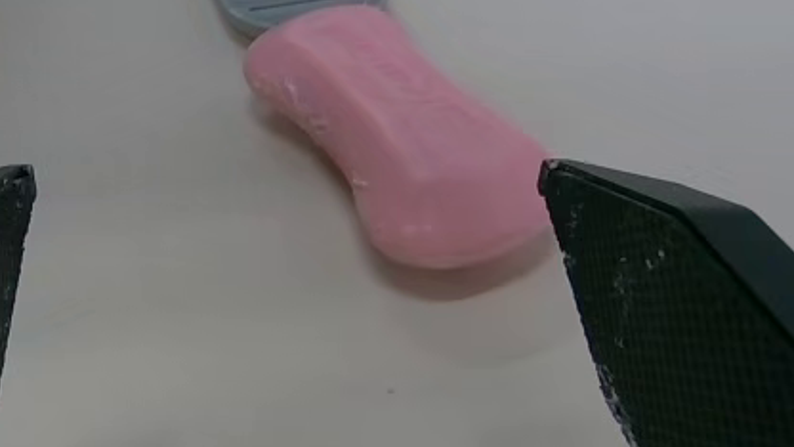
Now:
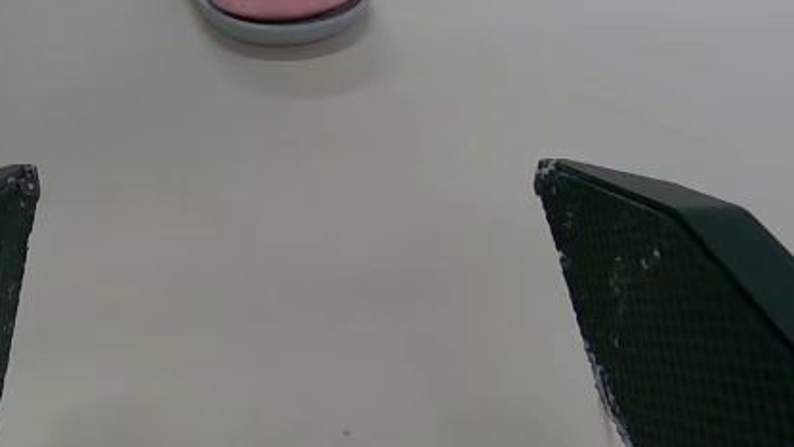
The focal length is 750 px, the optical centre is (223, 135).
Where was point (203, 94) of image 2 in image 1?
[235, 90]
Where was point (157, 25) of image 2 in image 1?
[192, 33]
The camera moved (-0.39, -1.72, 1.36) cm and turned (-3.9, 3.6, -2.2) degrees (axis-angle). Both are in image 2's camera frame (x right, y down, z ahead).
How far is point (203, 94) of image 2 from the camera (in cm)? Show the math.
Same point in image 1: (235, 90)
Lens distortion: small
Without the rotation = (235, 90) rotated by (3.9, -3.6, 2.2) degrees = (190, 38)
Parallax in y = 38 - 94 = -56 px
Pixels from centre = 38 - 135 = -97 px
Depth = (focal length * move down - pixels from centre * move ahead) / parallax = (750 * (-1.72) - (-97) * 1.36) / (-56) = (-1290 - (-131.92)) / (-56) = -1158.08 / (-56) = 20.7 cm
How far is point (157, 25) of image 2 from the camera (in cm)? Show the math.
Same point in image 1: (192, 33)
Lens distortion: small
Without the rotation = (192, 33) rotated by (3.9, -3.6, 2.2) degrees = (149, -22)
Parallax in y = -22 - 25 = -47 px
Pixels from centre = -22 - 135 = -157 px
Depth = (focal length * move down - pixels from centre * move ahead) / parallax = (750 * (-1.72) - (-157) * 1.36) / (-47) = (-1290 - (-213.52)) / (-47) = -1076.48 / (-47) = 22.9 cm
